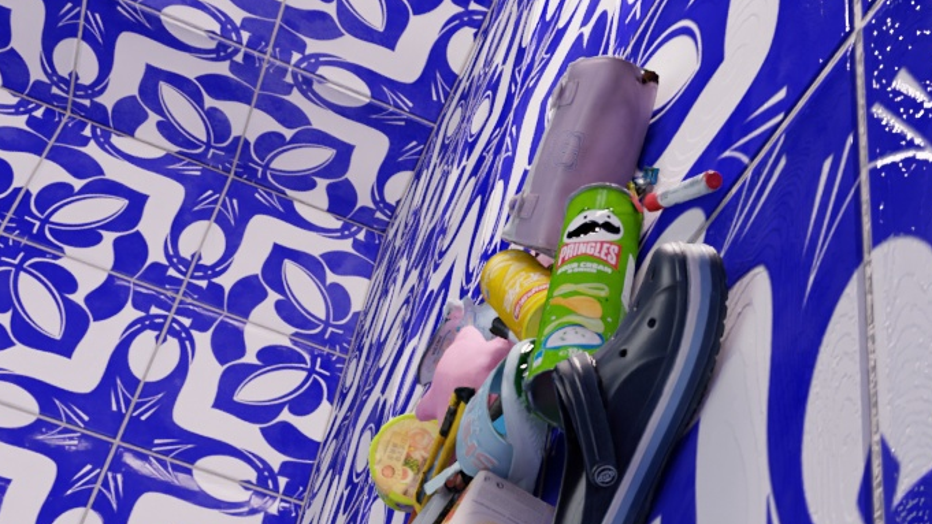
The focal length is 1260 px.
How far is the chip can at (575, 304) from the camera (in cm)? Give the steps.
Edge pixels: (615, 184), (551, 424)
Real size parallel to the image plane ≈ 20.1 cm
Size in pixels = √((615 − 551)² + (424 − 184)²) = 248 px
Depth = focal length × real size / size in pixels = 1260 × 20.1 / 248 = 102.1 cm
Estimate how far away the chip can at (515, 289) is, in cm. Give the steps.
Edge pixels: (516, 248), (516, 339)
Real size parallel to the image plane ≈ 8.6 cm
Size in pixels = 339 − 248 = 91 px
Depth = focal length × real size / size in pixels = 1260 × 8.6 / 91 = 119.1 cm
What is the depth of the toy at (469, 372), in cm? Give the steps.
Edge pixels: (498, 336), (425, 425)
Real size parallel to the image plane ≈ 12.2 cm
Size in pixels = √((498 − 425)² + (425 − 336)²) = 115 px
Depth = focal length × real size / size in pixels = 1260 × 12.2 / 115 = 133.7 cm
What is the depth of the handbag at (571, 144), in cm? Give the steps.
Edge pixels: (623, 58), (547, 257)
Real size parallel to the image plane ≈ 21.0 cm
Size in pixels = √((623 − 547)² + (257 − 58)²) = 213 px
Depth = focal length × real size / size in pixels = 1260 × 21.0 / 213 = 124.2 cm
